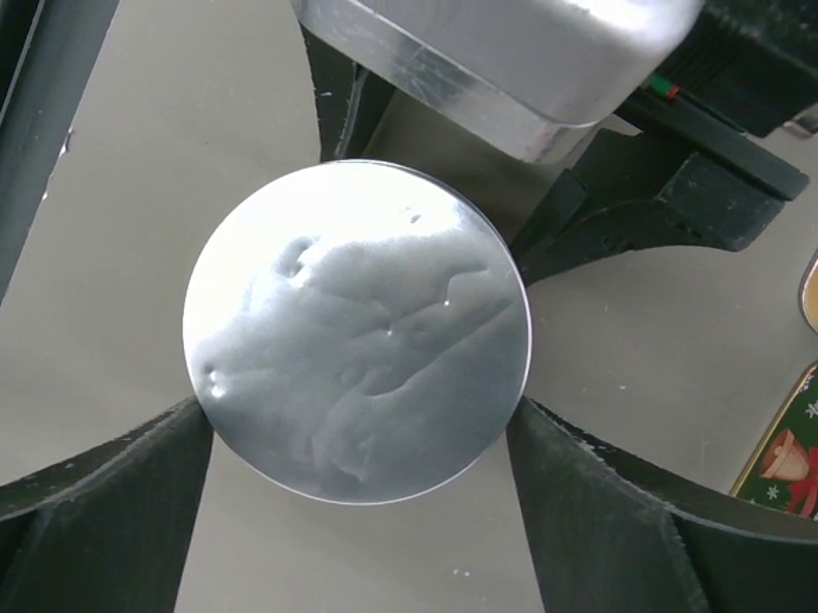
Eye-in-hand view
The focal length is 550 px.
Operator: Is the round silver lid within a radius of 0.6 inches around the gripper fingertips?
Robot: no
